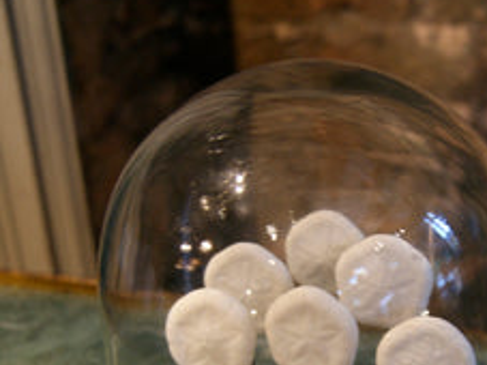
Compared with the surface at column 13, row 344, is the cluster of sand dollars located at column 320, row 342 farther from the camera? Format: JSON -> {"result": false}
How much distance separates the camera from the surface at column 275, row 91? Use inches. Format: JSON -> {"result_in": 20.1}
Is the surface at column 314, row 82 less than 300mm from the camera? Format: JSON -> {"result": false}
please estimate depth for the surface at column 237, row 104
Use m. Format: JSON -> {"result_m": 0.512}
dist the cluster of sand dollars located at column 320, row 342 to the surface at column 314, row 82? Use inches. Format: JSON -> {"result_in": 4.0}
